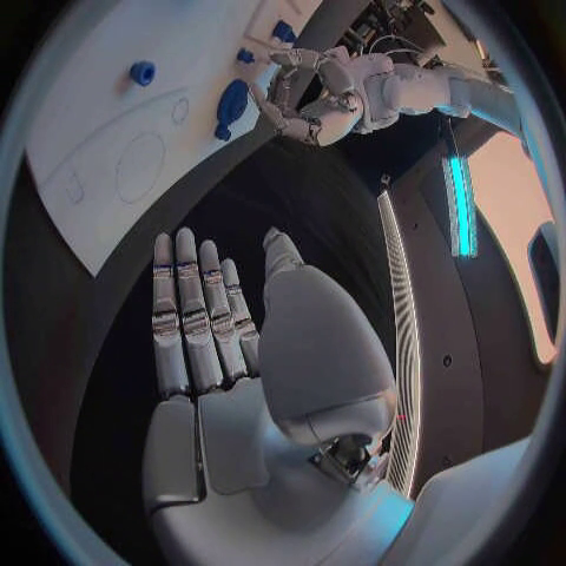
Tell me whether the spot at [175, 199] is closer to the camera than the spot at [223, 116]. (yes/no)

no

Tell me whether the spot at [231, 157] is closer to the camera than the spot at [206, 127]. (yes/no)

no

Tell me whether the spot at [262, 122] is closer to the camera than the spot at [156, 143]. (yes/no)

no

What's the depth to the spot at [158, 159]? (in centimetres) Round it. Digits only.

12

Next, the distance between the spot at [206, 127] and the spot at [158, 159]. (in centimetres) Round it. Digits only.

9

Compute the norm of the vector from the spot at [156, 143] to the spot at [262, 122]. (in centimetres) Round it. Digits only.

36

